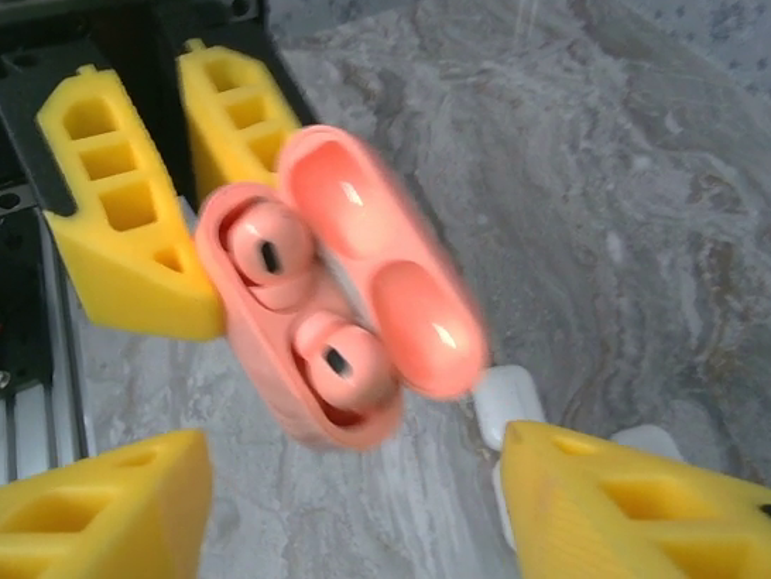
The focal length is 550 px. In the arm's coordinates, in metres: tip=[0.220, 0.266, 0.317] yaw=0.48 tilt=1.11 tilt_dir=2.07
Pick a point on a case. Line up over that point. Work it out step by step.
Case: pixel (236, 326)
Spot straight below the gripper: (359, 472)
Error right in the picture ≈ -0.024 m
Error up in the picture ≈ 0.027 m
Picture right, in the arm's axes = (cos(yaw), sin(yaw)) = (cos(0.48), sin(0.48)) = (0.887, 0.462)
Picture up, in the arm's axes = (-sin(yaw), cos(yaw)) = (-0.462, 0.887)
Move = error right × picture right + error up × picture up = -0.024 × (0.887, 0.462) + 0.027 × (-0.462, 0.887) = (-0.034, 0.013) m
Target = tip + move = (0.220, 0.266) + (-0.034, 0.013) = (0.186, 0.279) m
Distance to move = √((-0.034)² + 0.013²) = 0.036 m
Lined up before moving (within 0.02 m)? 0.036 ≥ 0.02, so no
